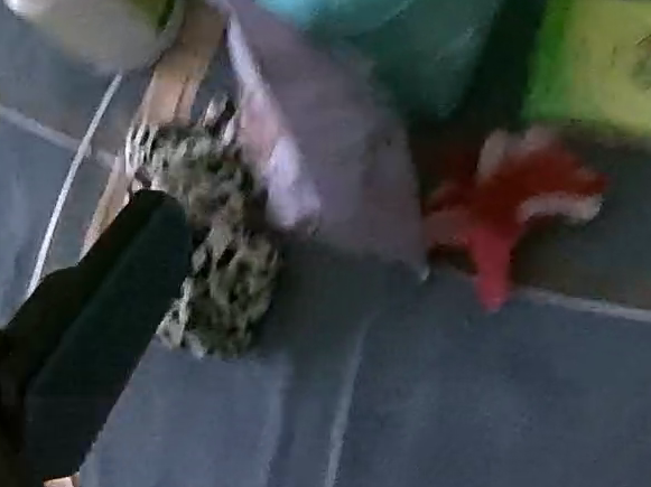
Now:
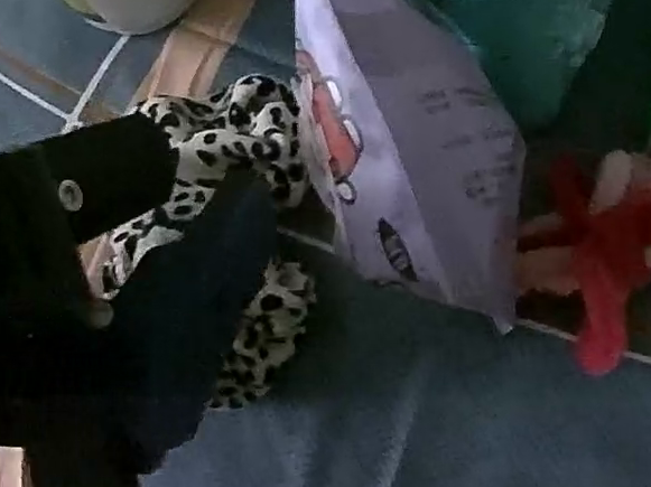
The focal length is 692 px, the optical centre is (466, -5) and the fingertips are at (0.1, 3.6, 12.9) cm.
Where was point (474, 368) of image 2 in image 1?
[407, 308]
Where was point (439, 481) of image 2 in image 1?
[385, 409]
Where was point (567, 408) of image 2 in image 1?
[481, 338]
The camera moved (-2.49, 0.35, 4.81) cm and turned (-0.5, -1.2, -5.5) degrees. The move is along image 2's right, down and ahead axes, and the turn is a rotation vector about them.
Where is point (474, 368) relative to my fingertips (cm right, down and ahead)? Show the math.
Match in image 1: (407, 308)
Lens distortion: too large to triangulate
Estimated depth ≈ 14.3 cm
Right of the camera ≈ 0.2 cm
Down from the camera ≈ 8.6 cm
From the fingertips = (right, down, depth) - fingertips = (0.2, 8.6, 14.3) - (0.1, 3.6, 12.9) = (0.1, 5.0, 1.4) cm
Between the fingers? no
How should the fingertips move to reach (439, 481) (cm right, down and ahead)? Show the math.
Match in image 1: (385, 409)
Lens distortion: too large to triangulate
Estimated depth ≈ 12.8 cm
Right of the camera ≈ -0.6 cm
Down from the camera ≈ 11.0 cm
From the fingertips = (right, down, depth) - fingertips = (-0.6, 11.0, 12.8) - (0.1, 3.6, 12.9) = (-0.7, 7.4, -0.1) cm
Between the fingers? no
